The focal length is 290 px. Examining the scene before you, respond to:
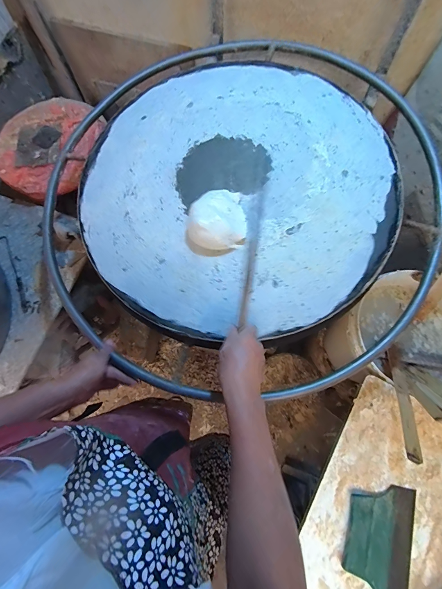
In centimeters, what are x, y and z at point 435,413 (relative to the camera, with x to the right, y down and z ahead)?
(40.7, 22.5, 55.8)

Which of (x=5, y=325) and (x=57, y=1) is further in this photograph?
(x=57, y=1)

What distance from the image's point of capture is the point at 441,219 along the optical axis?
556mm

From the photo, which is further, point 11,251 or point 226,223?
point 11,251

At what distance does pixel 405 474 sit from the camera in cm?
59.3

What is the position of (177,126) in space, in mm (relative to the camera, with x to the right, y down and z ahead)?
(-94, -365, 630)

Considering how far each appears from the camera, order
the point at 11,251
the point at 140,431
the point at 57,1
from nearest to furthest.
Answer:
1. the point at 140,431
2. the point at 11,251
3. the point at 57,1

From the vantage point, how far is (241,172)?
1.923 ft

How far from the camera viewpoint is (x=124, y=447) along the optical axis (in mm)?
299

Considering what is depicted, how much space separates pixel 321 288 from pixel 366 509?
0.433 m

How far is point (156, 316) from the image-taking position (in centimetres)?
53.0

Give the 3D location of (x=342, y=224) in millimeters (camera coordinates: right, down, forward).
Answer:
(229, -132, 546)

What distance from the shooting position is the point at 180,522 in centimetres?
26.2

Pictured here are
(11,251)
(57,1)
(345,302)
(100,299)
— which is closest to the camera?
(345,302)

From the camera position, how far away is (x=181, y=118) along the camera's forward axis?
0.637m

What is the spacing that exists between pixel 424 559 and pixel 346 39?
1.168m

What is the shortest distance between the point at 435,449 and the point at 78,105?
1244mm

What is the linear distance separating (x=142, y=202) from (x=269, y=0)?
643 mm

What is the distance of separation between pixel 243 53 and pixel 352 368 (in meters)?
0.783

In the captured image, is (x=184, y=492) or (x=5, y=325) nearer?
(x=184, y=492)

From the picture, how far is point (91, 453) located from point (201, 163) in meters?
0.534

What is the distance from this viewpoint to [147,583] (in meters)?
0.209

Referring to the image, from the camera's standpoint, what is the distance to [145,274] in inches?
21.64
